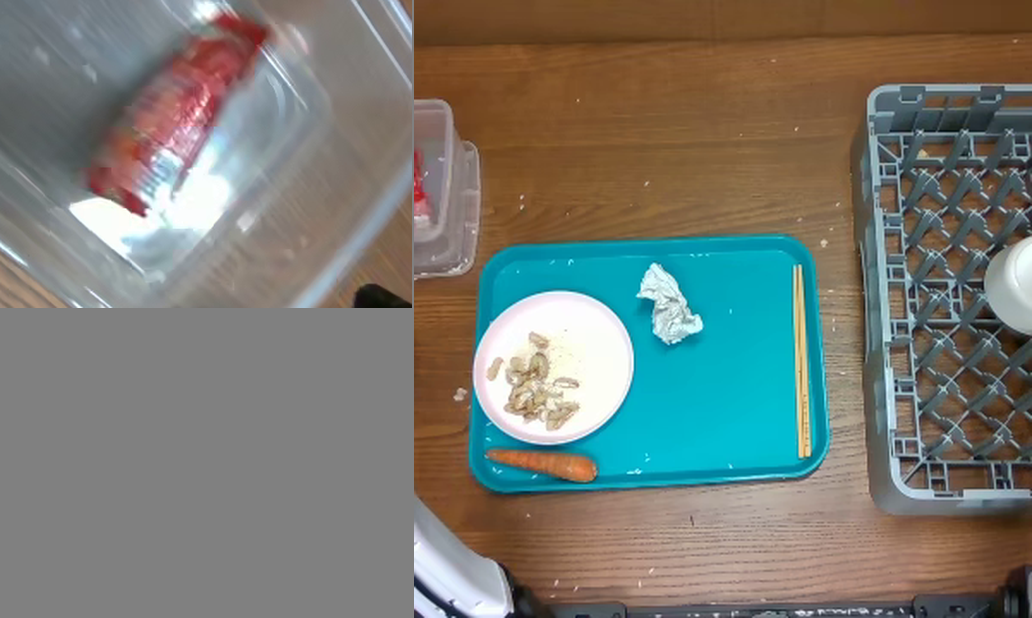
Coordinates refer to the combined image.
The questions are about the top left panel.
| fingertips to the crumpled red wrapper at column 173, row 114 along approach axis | 12.9 centimeters |
